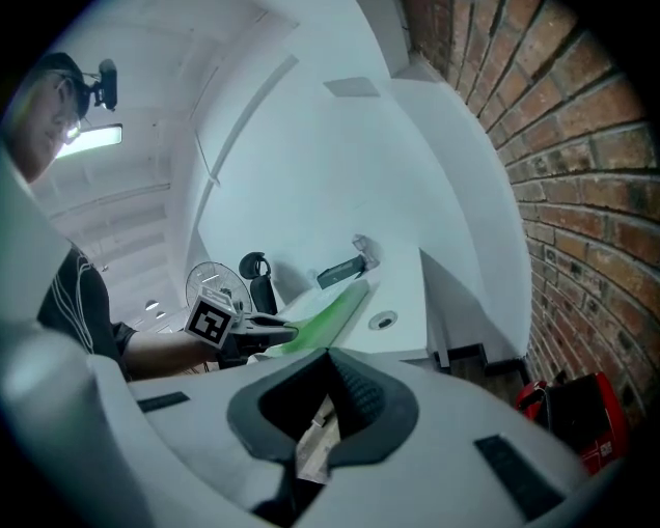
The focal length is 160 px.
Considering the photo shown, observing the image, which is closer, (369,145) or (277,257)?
(369,145)

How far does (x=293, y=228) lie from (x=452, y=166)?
0.877 meters

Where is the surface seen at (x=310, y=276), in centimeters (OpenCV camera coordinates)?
(-11.6, 7.5, 93.5)

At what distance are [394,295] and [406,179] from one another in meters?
0.518

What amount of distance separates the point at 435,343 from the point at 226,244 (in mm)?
1965

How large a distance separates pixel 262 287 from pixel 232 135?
1231 mm

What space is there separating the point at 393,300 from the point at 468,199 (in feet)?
1.403

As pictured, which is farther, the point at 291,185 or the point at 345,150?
the point at 291,185

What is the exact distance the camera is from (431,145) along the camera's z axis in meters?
0.397

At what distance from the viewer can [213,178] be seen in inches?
47.14

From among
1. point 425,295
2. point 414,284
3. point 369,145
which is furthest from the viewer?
point 369,145

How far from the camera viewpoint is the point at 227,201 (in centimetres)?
124.2

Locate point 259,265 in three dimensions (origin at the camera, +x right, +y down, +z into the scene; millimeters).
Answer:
(-473, 6, 1005)

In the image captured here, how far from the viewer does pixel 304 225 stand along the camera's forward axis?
93.0cm

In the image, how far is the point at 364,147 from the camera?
0.625 metres

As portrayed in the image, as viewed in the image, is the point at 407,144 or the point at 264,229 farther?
the point at 264,229

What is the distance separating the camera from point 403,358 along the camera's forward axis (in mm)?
207

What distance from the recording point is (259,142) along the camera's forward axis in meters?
0.875

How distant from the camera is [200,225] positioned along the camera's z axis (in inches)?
67.09

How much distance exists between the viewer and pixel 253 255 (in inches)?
35.45

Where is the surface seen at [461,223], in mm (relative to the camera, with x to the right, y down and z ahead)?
(545, -171, 528)

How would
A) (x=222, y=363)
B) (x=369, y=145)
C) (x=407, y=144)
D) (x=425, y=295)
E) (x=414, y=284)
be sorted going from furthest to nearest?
1. (x=369, y=145)
2. (x=407, y=144)
3. (x=414, y=284)
4. (x=425, y=295)
5. (x=222, y=363)

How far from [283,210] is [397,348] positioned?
977 millimetres
